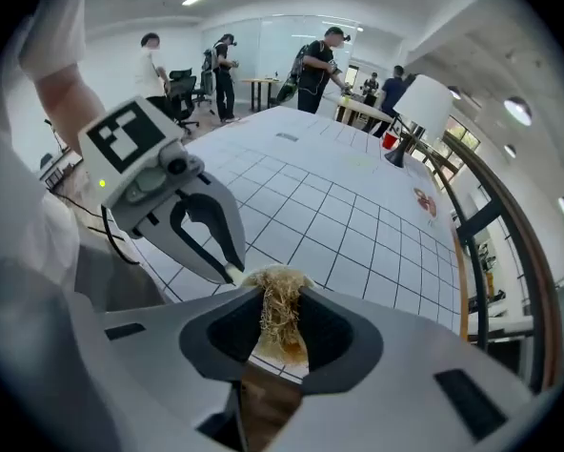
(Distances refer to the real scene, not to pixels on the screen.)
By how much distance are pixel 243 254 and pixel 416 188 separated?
63.9 cm

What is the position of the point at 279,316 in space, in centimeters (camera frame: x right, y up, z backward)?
(-0.2, -6.5, -9.5)

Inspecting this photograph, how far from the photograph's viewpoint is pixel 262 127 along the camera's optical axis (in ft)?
1.73

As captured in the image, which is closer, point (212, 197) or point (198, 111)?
point (212, 197)

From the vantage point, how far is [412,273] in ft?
0.79

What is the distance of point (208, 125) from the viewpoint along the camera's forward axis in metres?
2.23

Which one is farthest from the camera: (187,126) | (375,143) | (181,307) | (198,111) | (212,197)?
(198,111)

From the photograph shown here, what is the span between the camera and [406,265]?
0.25m

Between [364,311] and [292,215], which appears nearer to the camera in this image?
[364,311]

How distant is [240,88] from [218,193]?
443.0 centimetres

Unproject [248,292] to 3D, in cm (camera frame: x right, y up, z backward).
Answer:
(-2.2, -4.3, -8.8)

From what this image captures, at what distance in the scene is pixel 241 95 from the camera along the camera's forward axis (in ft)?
9.45

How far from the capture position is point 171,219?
0.12 metres

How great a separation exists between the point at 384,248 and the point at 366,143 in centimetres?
55.8

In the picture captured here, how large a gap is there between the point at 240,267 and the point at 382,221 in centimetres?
33.4

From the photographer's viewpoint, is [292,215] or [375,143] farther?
[375,143]

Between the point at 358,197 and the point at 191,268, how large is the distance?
1.239 ft

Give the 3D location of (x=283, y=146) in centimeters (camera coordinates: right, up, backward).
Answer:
(0.4, 26.8, -44.5)

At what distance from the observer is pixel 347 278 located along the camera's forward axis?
0.23 metres

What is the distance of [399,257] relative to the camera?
0.26 metres

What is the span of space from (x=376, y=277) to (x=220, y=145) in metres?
0.56

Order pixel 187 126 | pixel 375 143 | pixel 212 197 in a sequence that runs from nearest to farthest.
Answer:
pixel 212 197 < pixel 375 143 < pixel 187 126

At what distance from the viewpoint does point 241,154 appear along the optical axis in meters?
0.40
